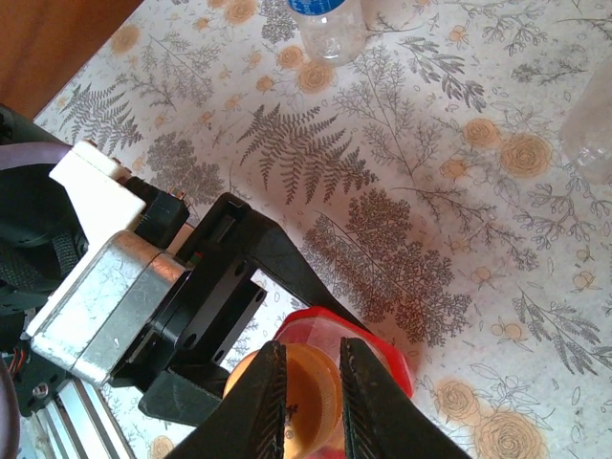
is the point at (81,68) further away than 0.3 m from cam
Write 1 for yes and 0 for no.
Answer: 1
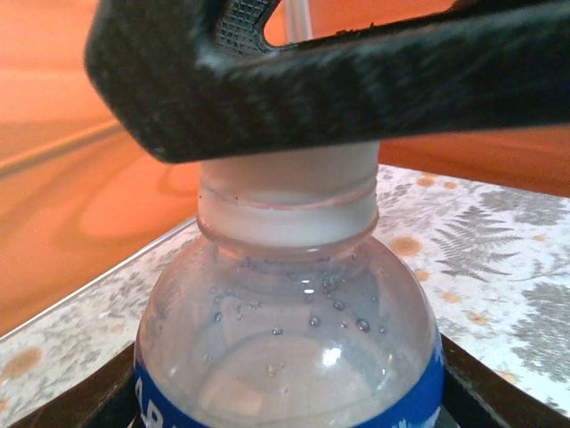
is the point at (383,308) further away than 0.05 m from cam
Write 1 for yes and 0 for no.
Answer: 1
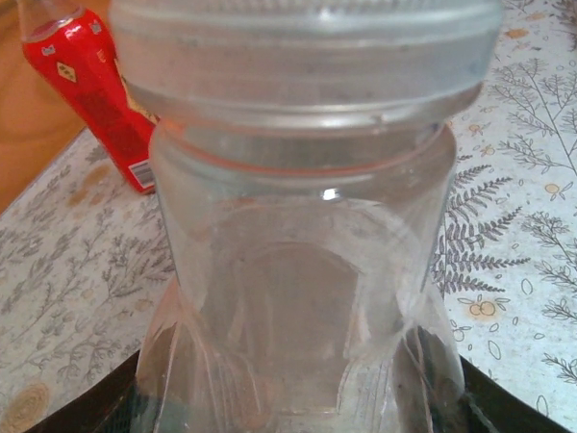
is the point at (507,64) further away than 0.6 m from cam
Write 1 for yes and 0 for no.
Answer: 0
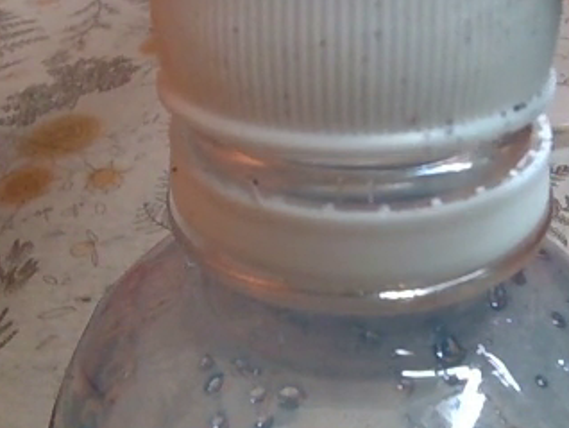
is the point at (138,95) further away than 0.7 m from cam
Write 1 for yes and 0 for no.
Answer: 0
